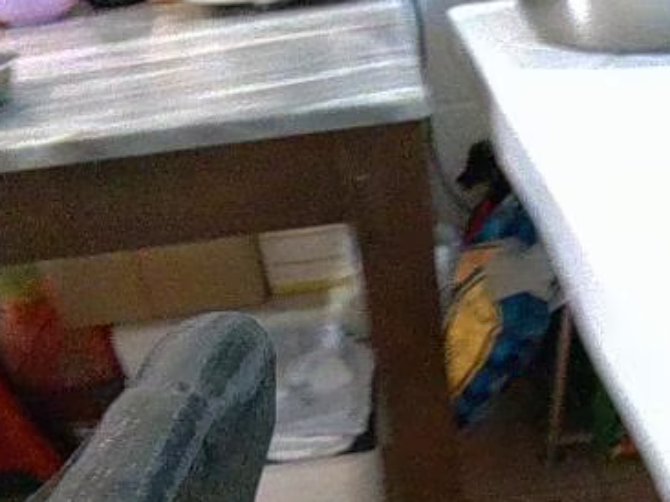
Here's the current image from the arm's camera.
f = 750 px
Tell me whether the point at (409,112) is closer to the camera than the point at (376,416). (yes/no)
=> yes
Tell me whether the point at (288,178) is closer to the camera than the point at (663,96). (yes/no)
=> no
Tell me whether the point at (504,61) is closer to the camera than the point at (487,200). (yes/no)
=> yes
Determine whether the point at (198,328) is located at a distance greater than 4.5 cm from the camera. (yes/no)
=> yes
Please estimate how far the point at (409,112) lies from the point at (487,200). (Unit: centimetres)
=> 58.1 cm
